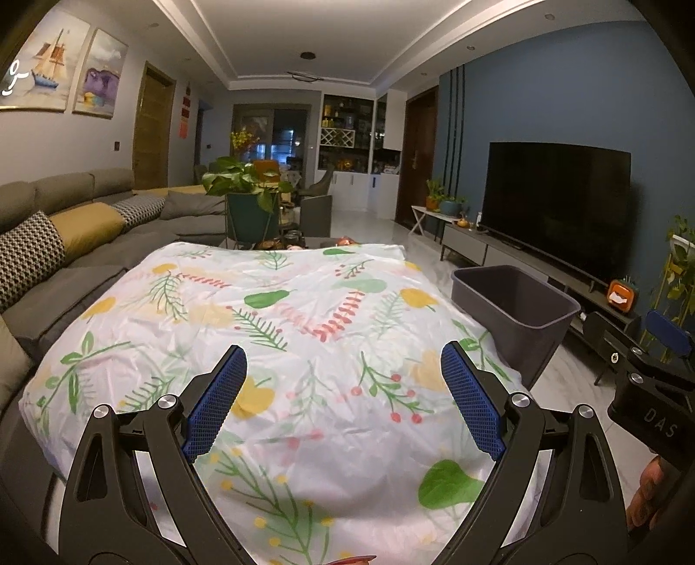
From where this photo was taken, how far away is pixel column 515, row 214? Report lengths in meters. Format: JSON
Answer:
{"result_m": 1.78}
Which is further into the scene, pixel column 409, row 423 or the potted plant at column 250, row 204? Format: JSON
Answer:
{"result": "potted plant at column 250, row 204"}
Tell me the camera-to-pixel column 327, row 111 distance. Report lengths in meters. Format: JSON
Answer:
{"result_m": 4.38}
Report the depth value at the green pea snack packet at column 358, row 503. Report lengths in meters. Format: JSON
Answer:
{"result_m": null}
